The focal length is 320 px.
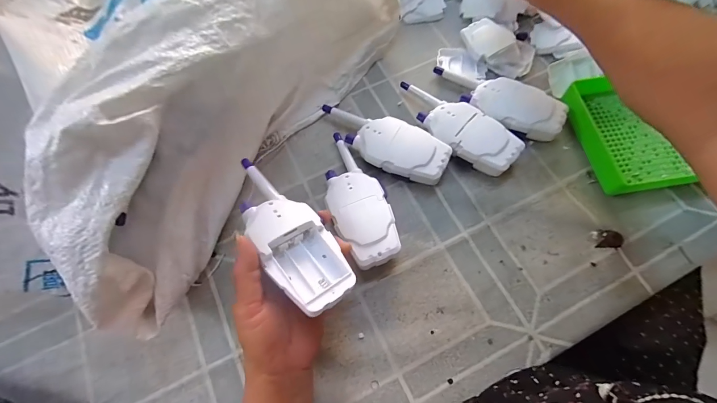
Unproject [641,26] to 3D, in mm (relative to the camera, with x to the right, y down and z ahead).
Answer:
(232, -144, 264)

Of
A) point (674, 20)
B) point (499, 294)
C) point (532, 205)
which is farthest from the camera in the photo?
point (532, 205)

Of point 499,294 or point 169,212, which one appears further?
point 499,294

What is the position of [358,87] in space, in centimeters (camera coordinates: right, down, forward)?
(0.0, -15.3, 43.0)

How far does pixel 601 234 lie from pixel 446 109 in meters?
0.221

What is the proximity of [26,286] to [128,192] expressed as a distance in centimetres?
19.0

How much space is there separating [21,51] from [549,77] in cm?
53.4

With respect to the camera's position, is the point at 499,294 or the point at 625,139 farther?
the point at 625,139

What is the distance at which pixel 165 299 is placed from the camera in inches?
10.69

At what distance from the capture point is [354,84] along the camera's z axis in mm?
428

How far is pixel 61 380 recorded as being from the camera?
1.013 ft

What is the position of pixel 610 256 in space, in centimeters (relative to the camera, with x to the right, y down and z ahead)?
(26.9, 5.9, 34.3)

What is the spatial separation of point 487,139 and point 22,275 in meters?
0.468

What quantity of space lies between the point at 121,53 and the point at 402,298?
1.027 feet

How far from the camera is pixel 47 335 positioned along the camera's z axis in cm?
32.9

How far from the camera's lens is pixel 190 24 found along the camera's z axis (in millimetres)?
241

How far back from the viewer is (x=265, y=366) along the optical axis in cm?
24.9

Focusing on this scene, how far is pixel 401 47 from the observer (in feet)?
1.496

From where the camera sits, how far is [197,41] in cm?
24.0

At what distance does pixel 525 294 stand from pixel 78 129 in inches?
15.49

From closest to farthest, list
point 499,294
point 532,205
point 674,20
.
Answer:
point 674,20
point 499,294
point 532,205

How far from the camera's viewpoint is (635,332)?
41.9 cm

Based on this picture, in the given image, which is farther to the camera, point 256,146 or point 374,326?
point 256,146
